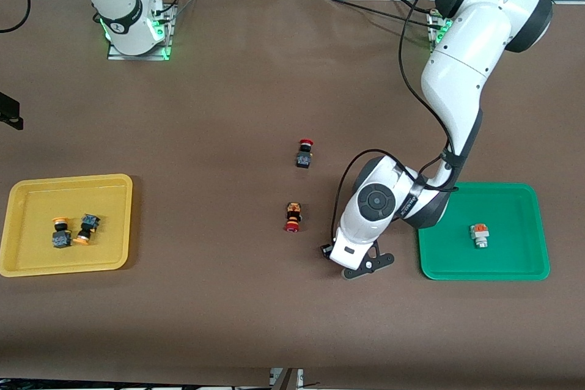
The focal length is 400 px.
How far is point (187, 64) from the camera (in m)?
1.25
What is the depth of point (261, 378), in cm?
96.0
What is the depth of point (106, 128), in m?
1.18
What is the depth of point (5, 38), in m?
1.28
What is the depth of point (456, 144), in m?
0.73
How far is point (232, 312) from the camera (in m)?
1.01
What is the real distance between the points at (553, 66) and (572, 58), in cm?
7.4
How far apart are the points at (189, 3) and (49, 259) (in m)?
0.90
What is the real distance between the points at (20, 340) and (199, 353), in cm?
44.6
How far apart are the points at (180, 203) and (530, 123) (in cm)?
104.5
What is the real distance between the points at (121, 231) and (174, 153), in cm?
26.2
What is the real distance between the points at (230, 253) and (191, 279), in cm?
12.0
